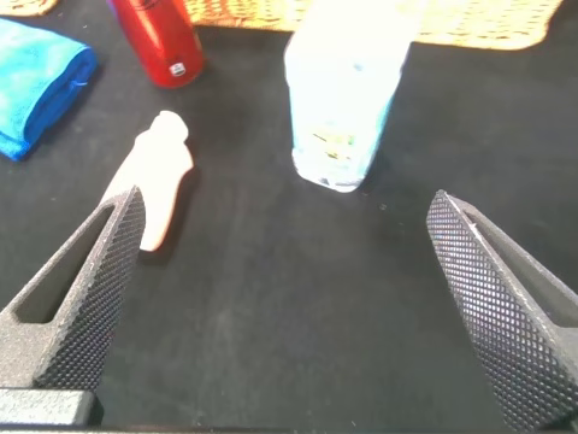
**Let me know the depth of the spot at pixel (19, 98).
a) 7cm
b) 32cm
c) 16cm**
b) 32cm

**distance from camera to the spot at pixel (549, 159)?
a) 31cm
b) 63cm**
a) 31cm

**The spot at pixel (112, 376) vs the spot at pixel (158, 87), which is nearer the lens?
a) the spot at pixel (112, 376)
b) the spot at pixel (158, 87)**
a) the spot at pixel (112, 376)

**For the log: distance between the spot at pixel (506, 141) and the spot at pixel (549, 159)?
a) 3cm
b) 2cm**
a) 3cm

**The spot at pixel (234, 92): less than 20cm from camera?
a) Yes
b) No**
b) No

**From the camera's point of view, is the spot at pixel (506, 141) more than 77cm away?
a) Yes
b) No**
b) No

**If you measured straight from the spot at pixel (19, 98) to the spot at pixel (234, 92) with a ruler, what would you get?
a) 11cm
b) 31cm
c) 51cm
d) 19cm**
d) 19cm

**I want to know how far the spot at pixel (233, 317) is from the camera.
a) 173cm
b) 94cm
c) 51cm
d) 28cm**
d) 28cm

